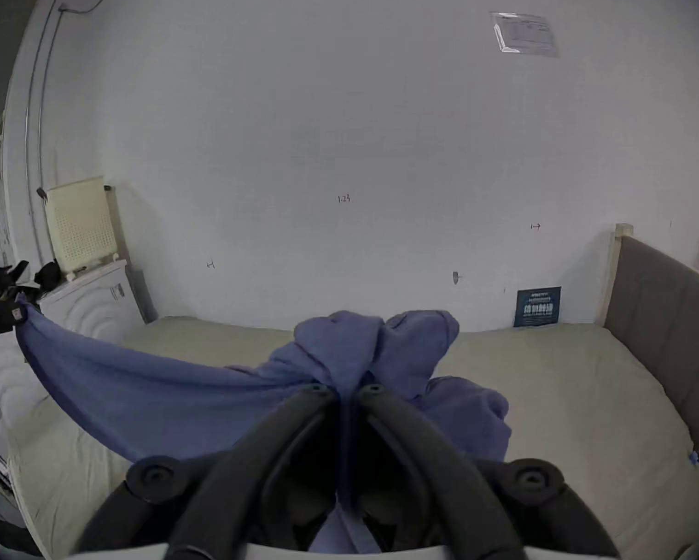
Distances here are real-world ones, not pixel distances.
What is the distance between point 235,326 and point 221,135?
31.11 inches

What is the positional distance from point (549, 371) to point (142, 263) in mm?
1877

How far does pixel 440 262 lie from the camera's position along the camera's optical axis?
2.623ft

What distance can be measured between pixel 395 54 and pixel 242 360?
1102 mm

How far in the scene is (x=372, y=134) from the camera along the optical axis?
701 mm

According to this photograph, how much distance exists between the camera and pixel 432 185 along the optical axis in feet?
2.35

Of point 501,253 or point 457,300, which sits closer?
point 501,253

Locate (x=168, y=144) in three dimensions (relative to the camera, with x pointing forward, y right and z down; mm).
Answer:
(880, -814, -590)

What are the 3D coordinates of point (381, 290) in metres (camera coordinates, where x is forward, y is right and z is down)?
(0.886, 0.109, 0.037)

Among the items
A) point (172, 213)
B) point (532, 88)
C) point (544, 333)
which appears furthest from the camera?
point (172, 213)

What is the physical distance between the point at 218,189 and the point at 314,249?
18.29 inches

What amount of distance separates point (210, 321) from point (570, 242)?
1.50m

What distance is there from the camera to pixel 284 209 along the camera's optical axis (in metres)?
0.86

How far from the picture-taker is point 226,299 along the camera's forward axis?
3.570 ft

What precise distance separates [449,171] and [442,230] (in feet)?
0.59

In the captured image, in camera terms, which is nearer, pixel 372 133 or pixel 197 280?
pixel 372 133

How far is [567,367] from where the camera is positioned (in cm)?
53.0

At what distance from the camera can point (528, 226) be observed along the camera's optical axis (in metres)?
0.68

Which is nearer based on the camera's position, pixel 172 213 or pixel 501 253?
pixel 501 253

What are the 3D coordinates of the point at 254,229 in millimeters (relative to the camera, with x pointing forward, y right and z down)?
(924, -354, -184)

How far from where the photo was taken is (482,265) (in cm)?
76.9

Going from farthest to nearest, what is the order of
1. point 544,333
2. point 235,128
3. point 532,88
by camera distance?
point 235,128, point 544,333, point 532,88

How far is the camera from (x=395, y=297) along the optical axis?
881 millimetres
